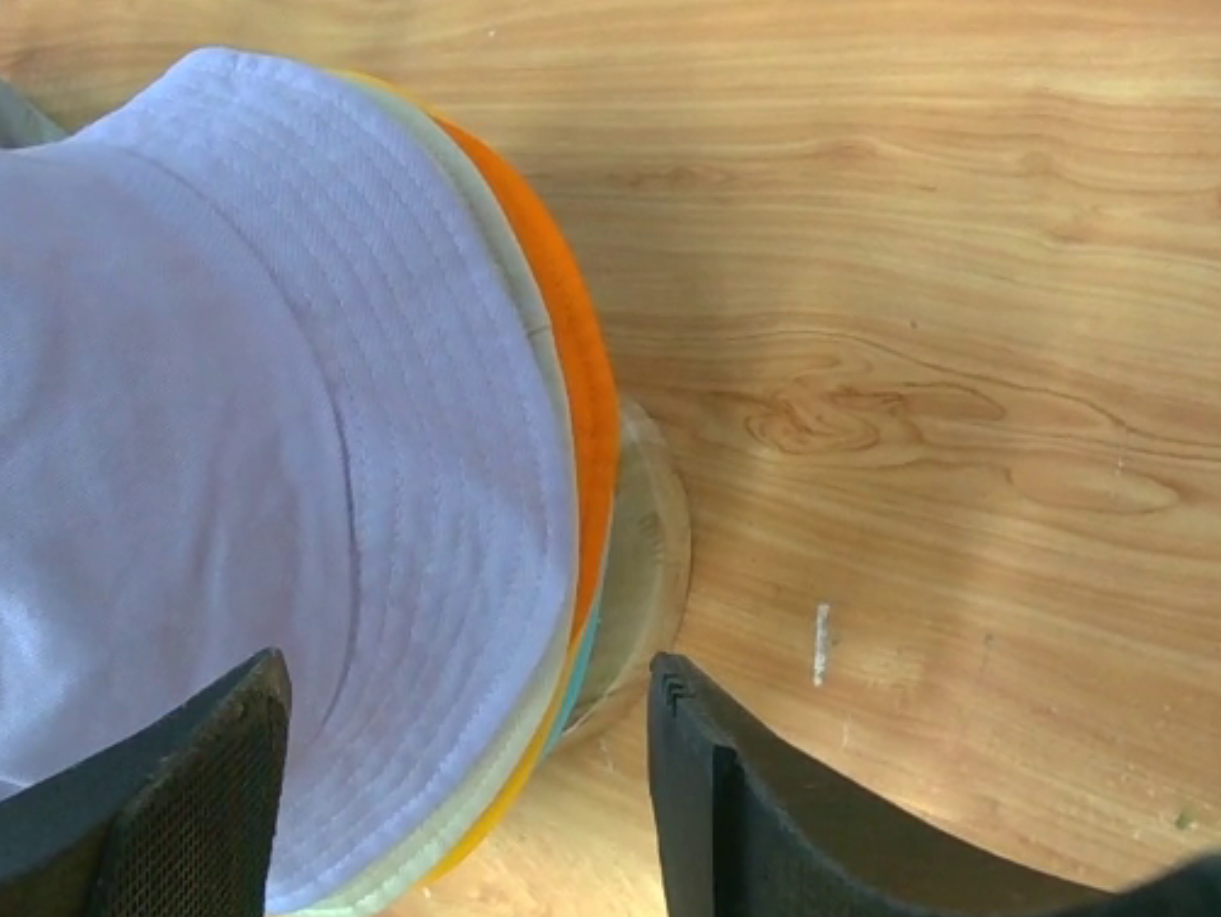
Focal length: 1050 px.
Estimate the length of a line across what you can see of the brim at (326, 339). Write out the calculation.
Actual size ≈ 19.2 cm
Edge pixels: (247, 53), (452, 794)
Size in the image = √((452 − 247)² + (794 − 53)²) = 769 px
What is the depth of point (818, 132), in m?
0.354
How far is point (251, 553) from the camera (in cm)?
20.3
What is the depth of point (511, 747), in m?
0.270
